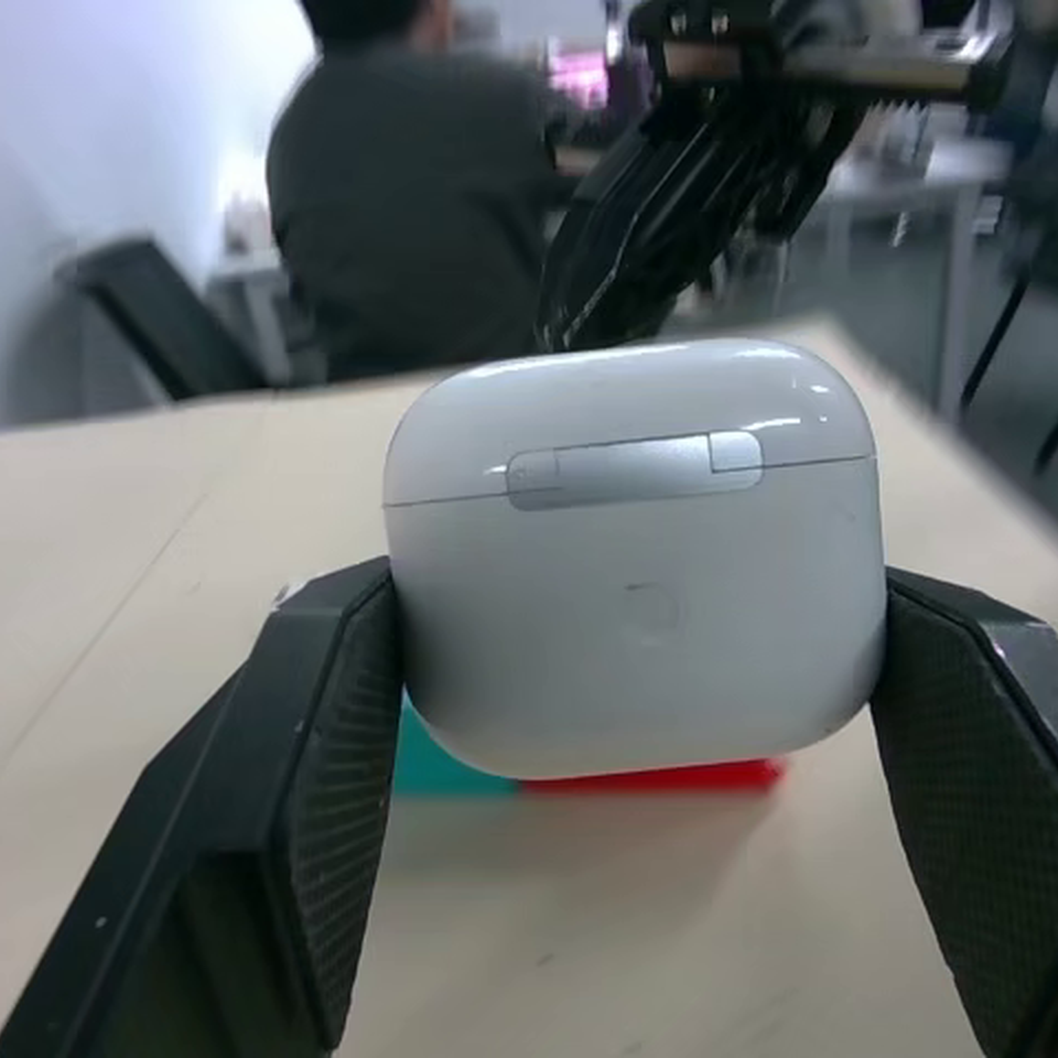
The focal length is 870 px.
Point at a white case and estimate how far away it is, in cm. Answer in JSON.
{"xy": [638, 552], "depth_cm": 9.0}
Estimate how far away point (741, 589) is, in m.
0.091
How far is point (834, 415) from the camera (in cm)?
8.8
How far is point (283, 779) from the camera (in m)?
0.062
